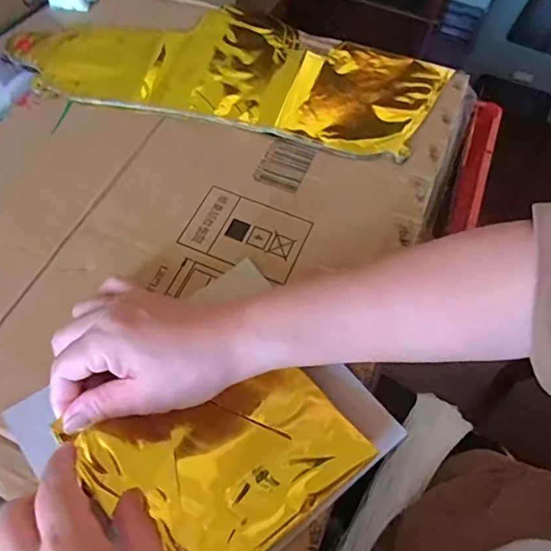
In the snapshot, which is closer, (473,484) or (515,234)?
(515,234)

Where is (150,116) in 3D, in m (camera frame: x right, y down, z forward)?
(-0.115, -0.146, 0.466)

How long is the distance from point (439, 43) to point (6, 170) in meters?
2.098

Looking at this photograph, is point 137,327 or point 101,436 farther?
point 101,436

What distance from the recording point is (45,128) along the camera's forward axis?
1.482 ft

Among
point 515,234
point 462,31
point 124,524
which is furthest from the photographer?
point 462,31

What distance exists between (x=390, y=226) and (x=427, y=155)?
0.307 feet

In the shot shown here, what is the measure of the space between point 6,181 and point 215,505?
1.014ft

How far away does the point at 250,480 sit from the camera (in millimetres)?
290

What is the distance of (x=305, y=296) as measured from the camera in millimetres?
298

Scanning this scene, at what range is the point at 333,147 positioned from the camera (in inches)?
18.25

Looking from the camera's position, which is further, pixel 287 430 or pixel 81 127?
pixel 81 127

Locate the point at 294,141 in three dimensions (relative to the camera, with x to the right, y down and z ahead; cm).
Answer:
(1.7, -12.0, 46.0)

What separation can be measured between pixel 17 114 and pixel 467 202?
65.3cm

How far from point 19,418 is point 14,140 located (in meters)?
0.256

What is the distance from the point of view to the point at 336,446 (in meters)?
0.301

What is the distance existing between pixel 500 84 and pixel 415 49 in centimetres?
59.4

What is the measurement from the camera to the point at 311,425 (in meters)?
0.306

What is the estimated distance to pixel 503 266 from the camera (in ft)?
0.919

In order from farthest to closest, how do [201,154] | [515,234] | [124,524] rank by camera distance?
[201,154] > [515,234] > [124,524]

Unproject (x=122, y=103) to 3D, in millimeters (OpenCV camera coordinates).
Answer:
(-143, -160, 474)

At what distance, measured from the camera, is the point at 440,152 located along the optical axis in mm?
476

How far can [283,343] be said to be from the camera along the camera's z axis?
0.291m
